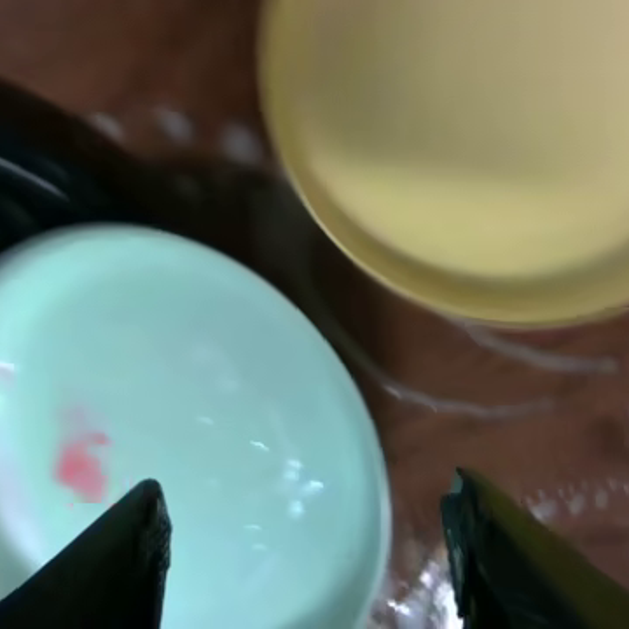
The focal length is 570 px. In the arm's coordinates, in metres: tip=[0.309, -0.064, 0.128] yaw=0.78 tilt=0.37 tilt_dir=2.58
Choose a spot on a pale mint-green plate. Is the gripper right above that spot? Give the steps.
Pale mint-green plate: pixel (119, 339)
Spot straight below the gripper: (320, 381)
Offset right in the image ≈ -0.078 m
Offset up in the image ≈ 0.015 m
Image right, in the arm's axes = (cos(yaw), sin(yaw)) = (cos(0.78), sin(0.78)) = (0.711, 0.703)
Image up, in the arm's axes = (-sin(yaw), cos(yaw)) = (-0.703, 0.711)
Move = offset right * image right + offset up * image up = -0.078 * (0.711, 0.703) + 0.015 * (-0.703, 0.711) = (-0.066, -0.044) m
Goal = tip + move = (0.309, -0.064) + (-0.066, -0.044) = (0.243, -0.108) m
Distance to move = sqrt((-0.066)^2 + (-0.044)^2) = 0.079 m
Lined up (within 0.02 m)? 0.079 >= 0.02, so no
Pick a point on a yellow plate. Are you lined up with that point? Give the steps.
Yellow plate: pixel (535, 145)
Spot straight below the gripper: (320, 381)
Offset right in the image ≈ 0.080 m
Offset up in the image ≈ 0.090 m
Image right, in the arm's axes = (cos(yaw), sin(yaw)) = (cos(0.78), sin(0.78)) = (0.711, 0.703)
Image up, in the arm's axes = (-sin(yaw), cos(yaw)) = (-0.703, 0.711)
Move = offset right * image right + offset up * image up = 0.080 * (0.711, 0.703) + 0.090 * (-0.703, 0.711) = (-0.006, 0.120) m
Goal = tip + move = (0.309, -0.064) + (-0.006, 0.120) = (0.303, 0.056) m
Distance to move = sqrt((-0.006)^2 + 0.120^2) = 0.120 m
Lined up (within 0.02 m)? 0.120 >= 0.02, so no
